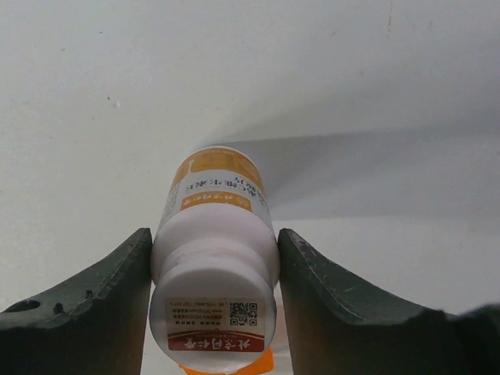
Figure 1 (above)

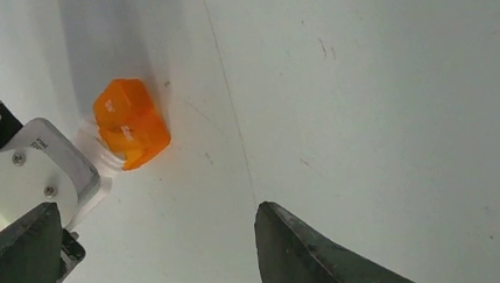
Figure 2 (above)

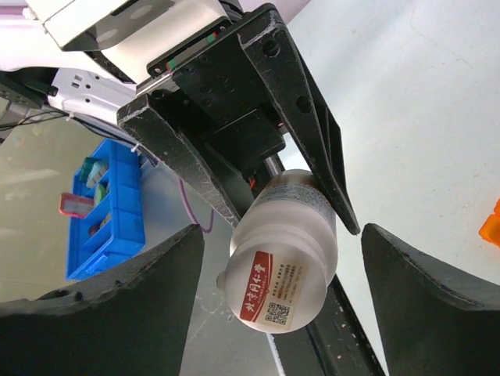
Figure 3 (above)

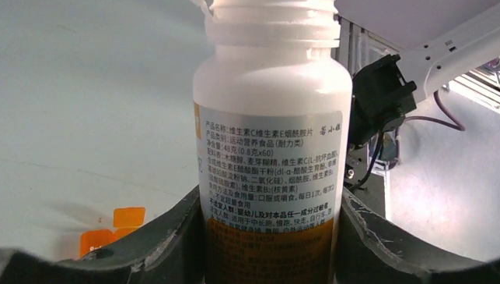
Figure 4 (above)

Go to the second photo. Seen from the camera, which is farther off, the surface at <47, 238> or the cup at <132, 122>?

My answer is the cup at <132, 122>.

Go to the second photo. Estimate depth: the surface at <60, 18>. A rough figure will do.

It's 0.40 meters away.

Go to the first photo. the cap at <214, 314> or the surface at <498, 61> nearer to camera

That would be the cap at <214, 314>.

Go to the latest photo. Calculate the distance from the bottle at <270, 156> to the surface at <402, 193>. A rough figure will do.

approx 0.51 meters

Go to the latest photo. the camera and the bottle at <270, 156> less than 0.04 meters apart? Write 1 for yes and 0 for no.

0

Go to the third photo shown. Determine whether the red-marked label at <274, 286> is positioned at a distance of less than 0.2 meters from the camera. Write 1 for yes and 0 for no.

1

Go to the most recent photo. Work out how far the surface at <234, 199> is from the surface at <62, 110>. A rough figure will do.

Best guess: 0.40 meters.

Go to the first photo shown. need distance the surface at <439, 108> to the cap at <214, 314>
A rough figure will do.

They're about 0.16 meters apart.

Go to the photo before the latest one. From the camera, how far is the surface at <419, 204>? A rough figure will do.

The camera is 0.41 meters from the surface at <419, 204>.

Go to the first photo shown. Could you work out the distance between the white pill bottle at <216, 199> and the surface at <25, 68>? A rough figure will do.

roughly 0.13 meters

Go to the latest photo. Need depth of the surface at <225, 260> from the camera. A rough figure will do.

Its depth is about 0.10 meters.

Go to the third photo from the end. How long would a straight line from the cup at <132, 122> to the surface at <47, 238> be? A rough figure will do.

Looks like 0.21 meters.

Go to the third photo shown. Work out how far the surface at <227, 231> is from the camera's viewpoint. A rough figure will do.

That's 0.64 meters.

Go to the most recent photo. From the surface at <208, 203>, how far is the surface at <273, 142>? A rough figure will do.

It's about 0.03 meters.

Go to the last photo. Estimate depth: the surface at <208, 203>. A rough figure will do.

The camera is 0.11 meters from the surface at <208, 203>.

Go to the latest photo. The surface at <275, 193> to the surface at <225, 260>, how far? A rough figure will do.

It comes to 0.03 meters.

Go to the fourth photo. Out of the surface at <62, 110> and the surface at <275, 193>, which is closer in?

The surface at <275, 193>, by the look of it.

